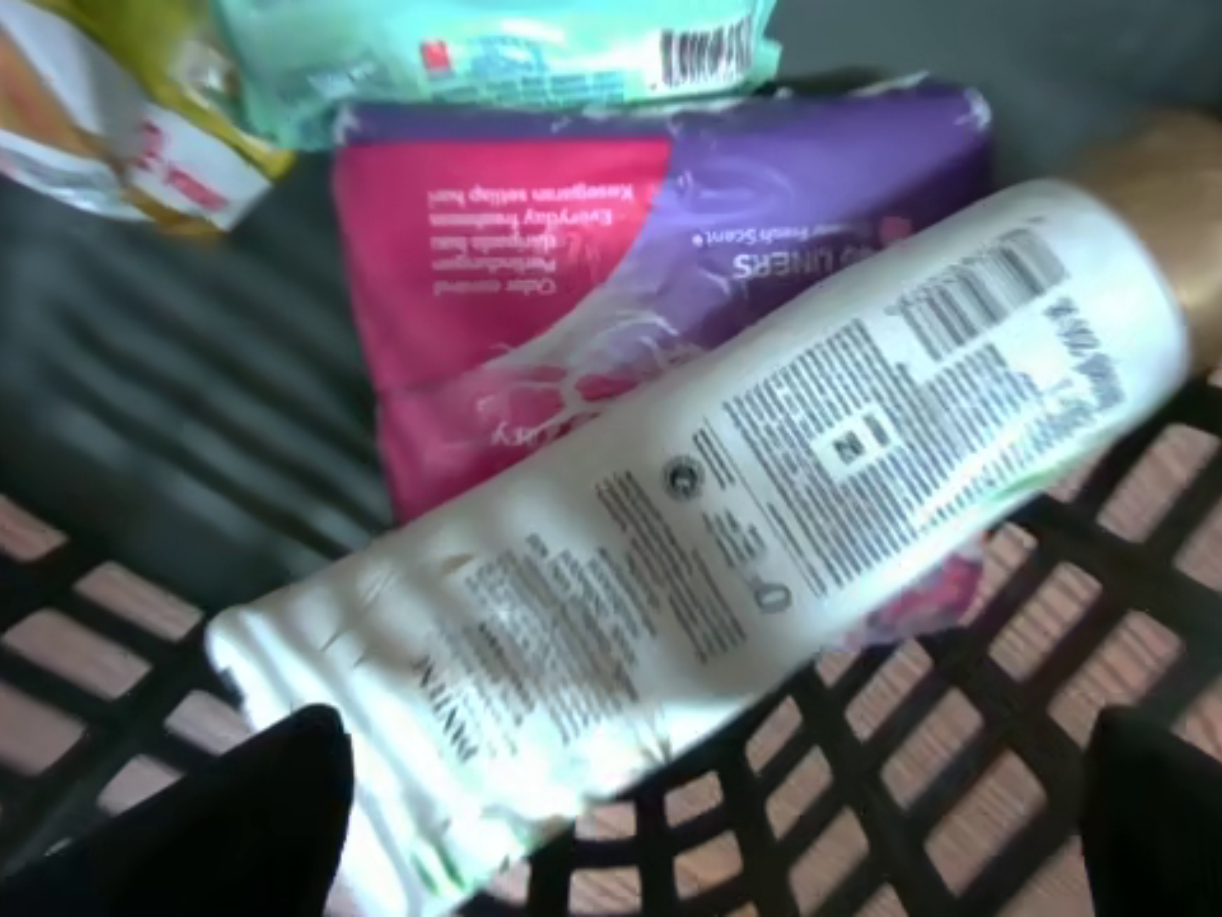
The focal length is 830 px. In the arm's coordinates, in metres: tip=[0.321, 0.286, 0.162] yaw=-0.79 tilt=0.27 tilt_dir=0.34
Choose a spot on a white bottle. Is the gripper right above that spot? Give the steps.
White bottle: pixel (749, 485)
Going straight down, the gripper lands at: (659, 586)
Offset right in the image ≈ 0.015 m
Offset up in the image ≈ 0.018 m
Image right, in the arm's axes = (cos(yaw), sin(yaw)) = (cos(-0.79), sin(-0.79)) = (0.704, -0.710)
Image up, in the arm's axes = (-sin(yaw), cos(yaw)) = (0.710, 0.704)
Move = offset right × image right + offset up × image up = 0.015 × (0.704, -0.710) + 0.018 × (0.710, 0.704) = (0.023, 0.002) m
Goal = tip + move = (0.321, 0.286) + (0.023, 0.002) = (0.344, 0.288) m
Length of the move = √(0.023² + 0.002²) = 0.023 m
Lined up (within 0.02 m)? 0.023 ≥ 0.02, so no
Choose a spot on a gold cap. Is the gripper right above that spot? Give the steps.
Gold cap: pixel (1207, 217)
Going straight down, the gripper lands at: (659, 586)
Offset right in the image ≈ 0.090 m
Offset up in the image ≈ 0.064 m
Image right, in the arm's axes = (cos(yaw), sin(yaw)) = (cos(-0.79), sin(-0.79)) = (0.704, -0.710)
Image up, in the arm's axes = (-sin(yaw), cos(yaw)) = (0.710, 0.704)
Move = offset right × image right + offset up × image up = 0.090 × (0.704, -0.710) + 0.064 × (0.710, 0.704) = (0.109, -0.019) m
Goal = tip + move = (0.321, 0.286) + (0.109, -0.019) = (0.430, 0.267) m
Length of the move = √(0.109² + (-0.019)²) = 0.111 m
Lined up (within 0.02 m)? 0.111 ≥ 0.02, so no
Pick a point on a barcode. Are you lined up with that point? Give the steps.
Barcode: pixel (966, 304)
Going straight down, the gripper lands at: (659, 586)
Offset right in the image ≈ 0.051 m
Offset up in the image ≈ 0.050 m
Image right, in the arm's axes = (cos(yaw), sin(yaw)) = (cos(-0.79), sin(-0.79)) = (0.704, -0.710)
Image up, in the arm's axes = (-sin(yaw), cos(yaw)) = (0.710, 0.704)
Move = offset right × image right + offset up × image up = 0.051 × (0.704, -0.710) + 0.050 × (0.710, 0.704) = (0.071, -0.001) m
Goal = tip + move = (0.321, 0.286) + (0.071, -0.001) = (0.392, 0.285) m
Length of the move = √(0.071² + (-0.001)²) = 0.071 m
Lined up (within 0.02 m)? 0.071 ≥ 0.02, so no
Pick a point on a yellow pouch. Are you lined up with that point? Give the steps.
Yellow pouch: pixel (59, 103)
Going straight down, the gripper lands at: (659, 586)
Offset right in the image ≈ -0.103 m
Offset up in the image ≈ 0.084 m
Image right, in the arm's axes = (cos(yaw), sin(yaw)) = (cos(-0.79), sin(-0.79)) = (0.704, -0.710)
Image up, in the arm's axes = (-sin(yaw), cos(yaw)) = (0.710, 0.704)
Move = offset right × image right + offset up × image up = -0.103 × (0.704, -0.710) + 0.084 × (0.710, 0.704) = (-0.013, 0.132) m
Goal = tip + move = (0.321, 0.286) + (-0.013, 0.132) = (0.308, 0.418) m
Length of the move = √((-0.013)² + 0.132²) = 0.133 m
Lined up (within 0.02 m)? 0.133 ≥ 0.02, so no
